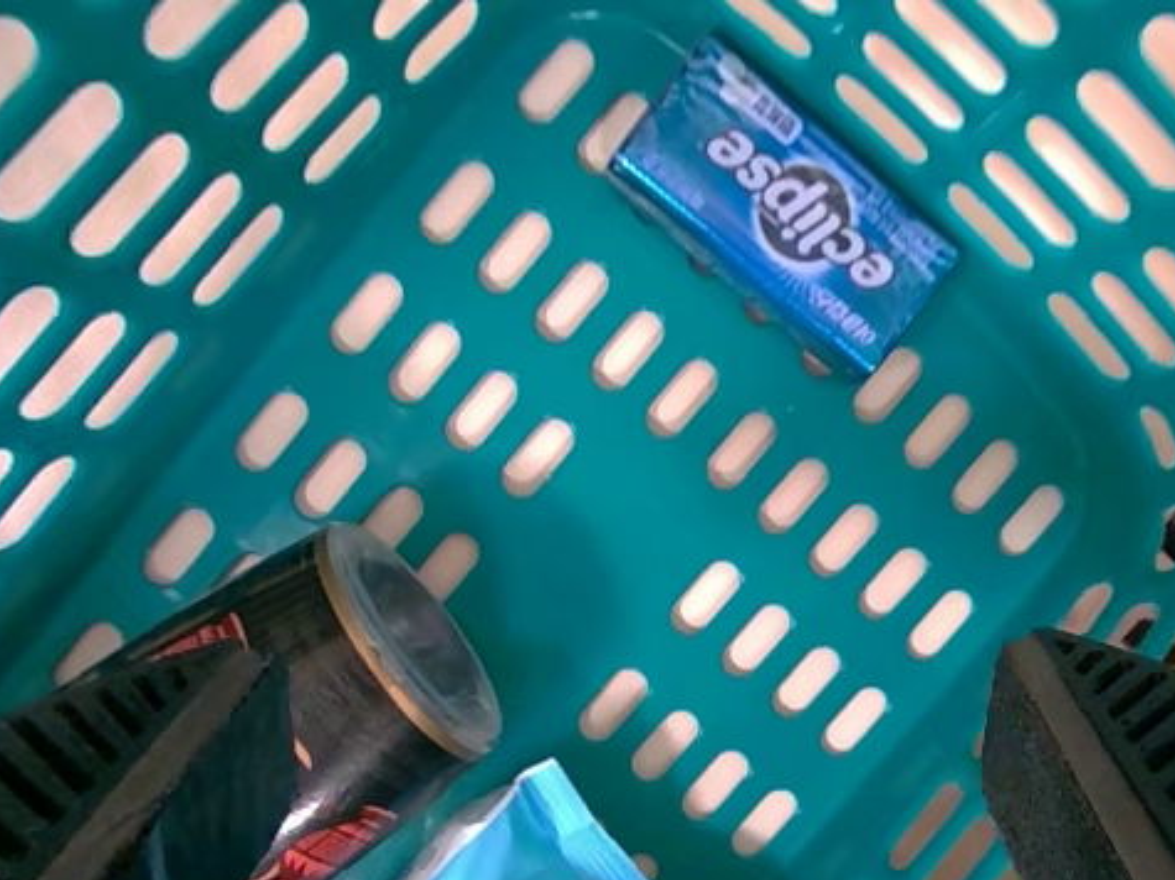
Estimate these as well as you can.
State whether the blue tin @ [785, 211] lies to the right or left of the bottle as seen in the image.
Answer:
Right.
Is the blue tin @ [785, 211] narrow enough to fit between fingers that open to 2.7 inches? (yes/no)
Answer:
Yes.
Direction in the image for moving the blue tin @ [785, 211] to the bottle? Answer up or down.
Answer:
Down.
